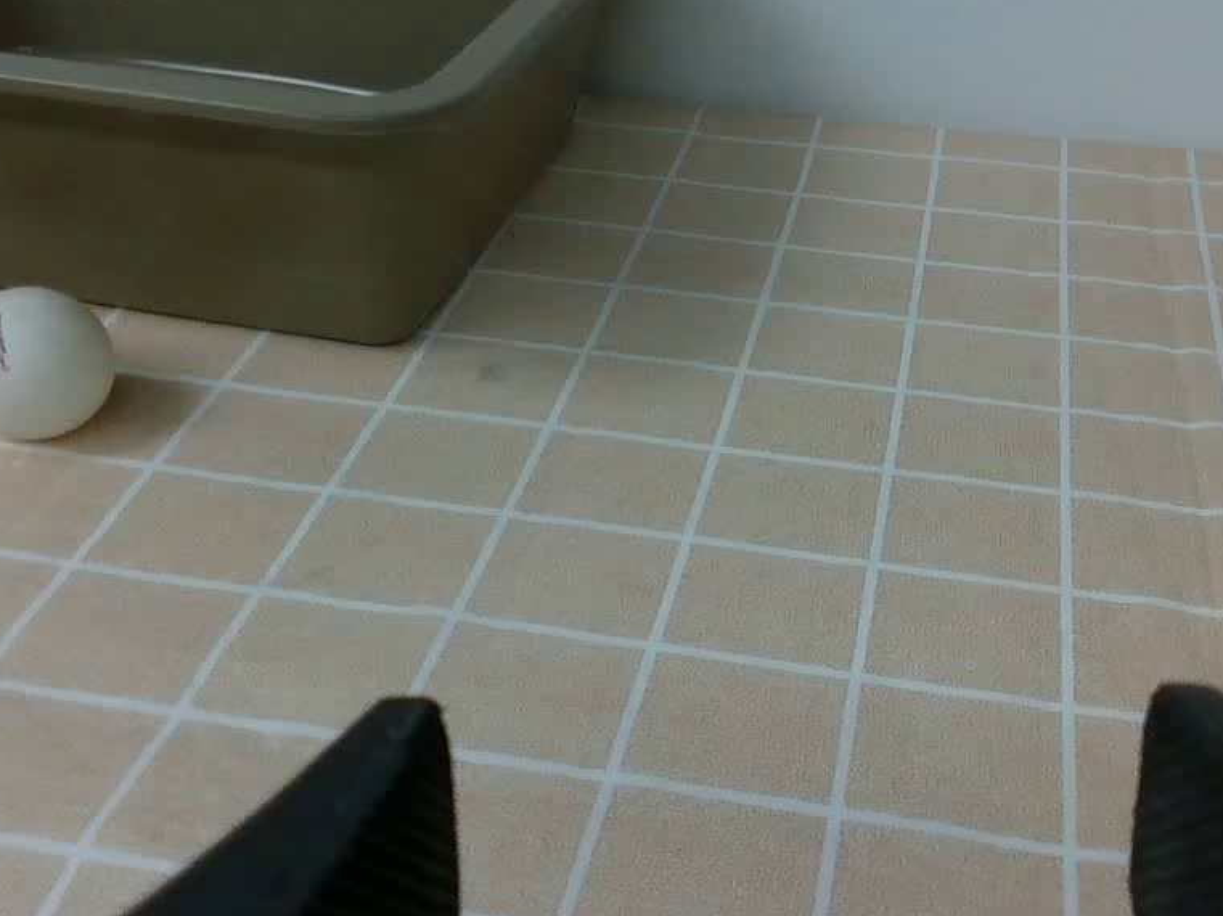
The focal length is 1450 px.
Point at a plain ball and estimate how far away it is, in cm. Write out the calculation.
Position in the image: (31, 346)
Edges: (30, 288), (30, 439)
Size in the image = 439 − 288 = 151 px
Real size ≈ 3.9 cm
Distance from the camera = focal length × real size ÷ size in the image = 1450 × 3.9 ÷ 151 = 37.5 cm
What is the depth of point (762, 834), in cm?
29.3
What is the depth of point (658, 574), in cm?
35.8
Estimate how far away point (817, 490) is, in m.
0.387
